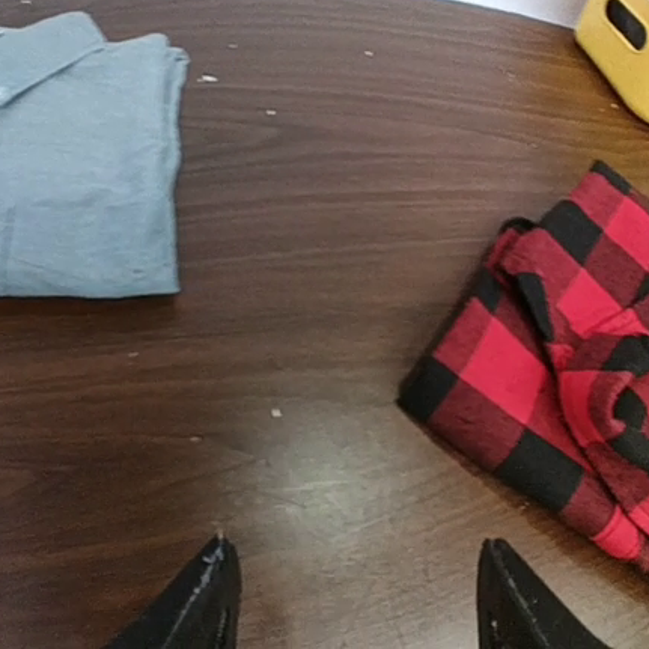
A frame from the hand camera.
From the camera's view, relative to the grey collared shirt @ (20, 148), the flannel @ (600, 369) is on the right.
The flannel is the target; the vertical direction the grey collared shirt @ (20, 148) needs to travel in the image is down.
